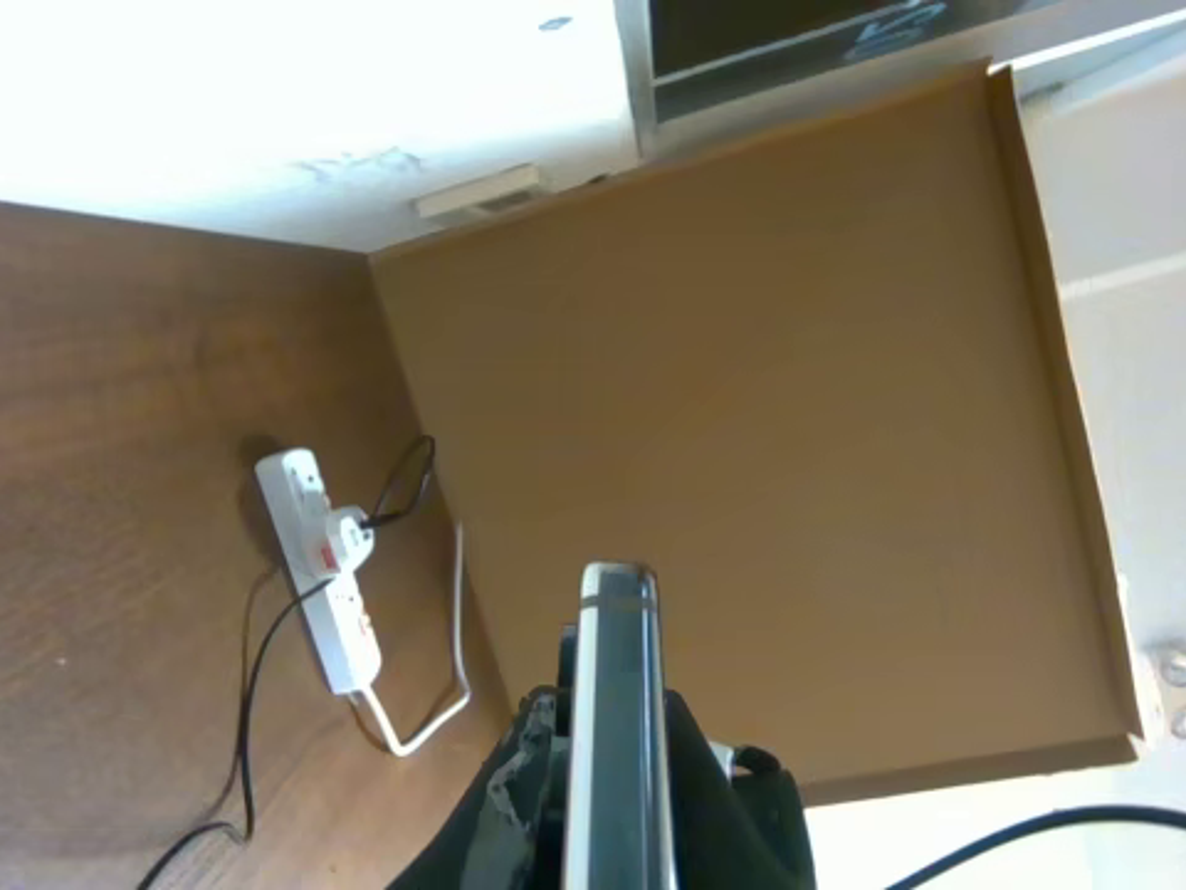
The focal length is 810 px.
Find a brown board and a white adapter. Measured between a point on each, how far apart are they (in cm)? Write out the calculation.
Brown board: pixel (735, 354), depth: about 96.7 cm
White adapter: pixel (324, 540), depth: about 63.2 cm
Difference across the image: about 41.4 cm
Depth difference = 96.7 - 63.2 = 33.5 cm
Straight-line distance = sqrt(difference across the image^2 + depth difference^2) = sqrt(41.4^2 + 33.5^2) = 53.3 cm
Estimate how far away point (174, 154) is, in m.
0.419
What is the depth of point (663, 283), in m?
0.963
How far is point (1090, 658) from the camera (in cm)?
97.8
